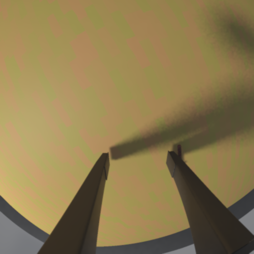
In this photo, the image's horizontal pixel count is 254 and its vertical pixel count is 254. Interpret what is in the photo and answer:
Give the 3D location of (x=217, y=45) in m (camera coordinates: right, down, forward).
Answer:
(0.088, -0.079, 0.084)

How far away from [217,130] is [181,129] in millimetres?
48

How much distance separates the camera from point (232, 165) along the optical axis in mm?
141

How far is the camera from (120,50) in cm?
8.9

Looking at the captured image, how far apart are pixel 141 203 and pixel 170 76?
0.163m

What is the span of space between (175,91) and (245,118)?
112 mm

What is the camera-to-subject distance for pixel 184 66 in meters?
0.094

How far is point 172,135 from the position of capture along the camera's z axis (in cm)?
11.8

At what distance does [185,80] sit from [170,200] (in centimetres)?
16.0

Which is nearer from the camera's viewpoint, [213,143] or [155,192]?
[213,143]

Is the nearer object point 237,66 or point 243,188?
point 237,66

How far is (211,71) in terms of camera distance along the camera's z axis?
3.73 inches

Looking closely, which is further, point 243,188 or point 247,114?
point 243,188

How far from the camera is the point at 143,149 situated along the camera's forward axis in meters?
0.123

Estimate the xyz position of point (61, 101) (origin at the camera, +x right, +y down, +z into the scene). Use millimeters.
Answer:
(-59, -23, 103)

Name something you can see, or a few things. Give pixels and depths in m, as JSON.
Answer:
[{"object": "bolt", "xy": [179, 151], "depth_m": 0.119}]

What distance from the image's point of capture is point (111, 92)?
10.2 cm

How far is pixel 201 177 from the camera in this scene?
144 mm
